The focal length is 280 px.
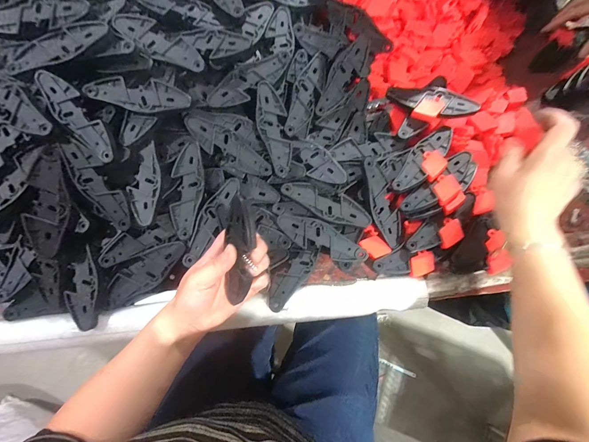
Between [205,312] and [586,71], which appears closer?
[205,312]

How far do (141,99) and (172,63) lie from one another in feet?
0.201

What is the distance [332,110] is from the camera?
1.339 ft

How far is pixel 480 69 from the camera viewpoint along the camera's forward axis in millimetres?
436

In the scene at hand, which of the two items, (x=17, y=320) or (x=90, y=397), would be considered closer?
(x=90, y=397)

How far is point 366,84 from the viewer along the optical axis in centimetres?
41.6

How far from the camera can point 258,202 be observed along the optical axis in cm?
38.5

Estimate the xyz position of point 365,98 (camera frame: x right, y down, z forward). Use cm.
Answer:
(10.8, -18.5, 42.0)

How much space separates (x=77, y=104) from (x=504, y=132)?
22.73 inches

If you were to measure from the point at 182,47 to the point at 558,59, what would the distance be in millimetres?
601

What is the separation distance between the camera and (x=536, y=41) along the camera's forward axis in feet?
1.591

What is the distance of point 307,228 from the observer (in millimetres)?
372

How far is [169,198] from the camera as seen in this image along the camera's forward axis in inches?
14.52

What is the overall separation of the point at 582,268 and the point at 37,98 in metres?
0.742

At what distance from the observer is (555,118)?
0.302m

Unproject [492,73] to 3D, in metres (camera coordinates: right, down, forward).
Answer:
(0.322, -0.240, 0.451)

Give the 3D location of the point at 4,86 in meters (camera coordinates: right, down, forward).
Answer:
(-0.335, -0.155, 0.319)

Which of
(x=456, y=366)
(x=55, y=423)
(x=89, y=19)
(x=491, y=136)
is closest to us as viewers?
(x=55, y=423)

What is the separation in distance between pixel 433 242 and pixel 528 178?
0.125 meters

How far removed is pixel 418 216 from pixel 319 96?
0.721ft

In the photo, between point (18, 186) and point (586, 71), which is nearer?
point (18, 186)

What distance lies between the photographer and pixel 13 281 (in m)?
0.338

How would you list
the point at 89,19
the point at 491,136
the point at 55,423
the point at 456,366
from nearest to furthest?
the point at 55,423 < the point at 89,19 < the point at 491,136 < the point at 456,366
